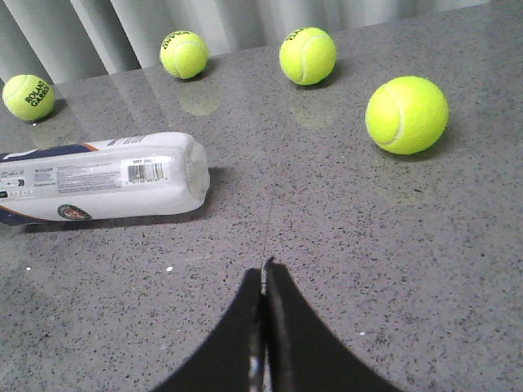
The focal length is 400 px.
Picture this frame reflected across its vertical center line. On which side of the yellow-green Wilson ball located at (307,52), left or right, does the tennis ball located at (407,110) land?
left

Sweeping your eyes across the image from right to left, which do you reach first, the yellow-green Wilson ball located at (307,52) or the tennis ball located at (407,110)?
the tennis ball

